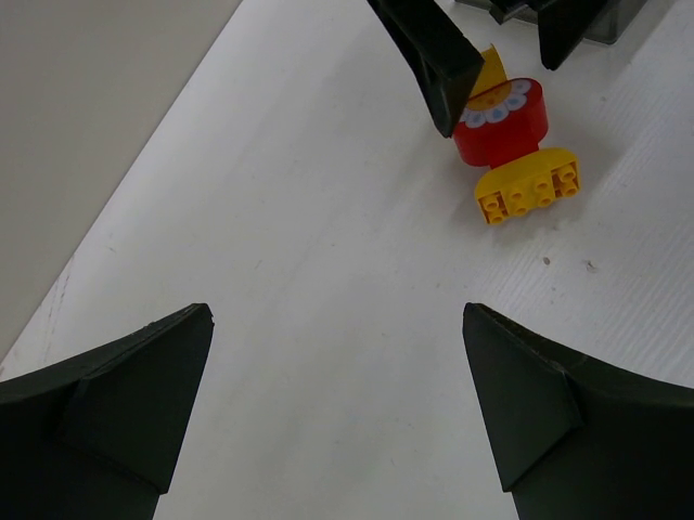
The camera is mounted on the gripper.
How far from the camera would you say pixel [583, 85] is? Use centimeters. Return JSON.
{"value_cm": 31.9}

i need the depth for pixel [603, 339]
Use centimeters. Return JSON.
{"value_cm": 26.9}

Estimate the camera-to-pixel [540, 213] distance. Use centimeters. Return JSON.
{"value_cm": 30.7}

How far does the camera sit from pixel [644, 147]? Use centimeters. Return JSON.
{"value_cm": 28.9}

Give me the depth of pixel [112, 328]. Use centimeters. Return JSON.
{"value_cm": 47.6}

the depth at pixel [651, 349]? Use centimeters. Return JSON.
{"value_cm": 25.6}

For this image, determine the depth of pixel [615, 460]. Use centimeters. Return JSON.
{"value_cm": 6.4}

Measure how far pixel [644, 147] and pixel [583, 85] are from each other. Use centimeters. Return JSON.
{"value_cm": 6.8}

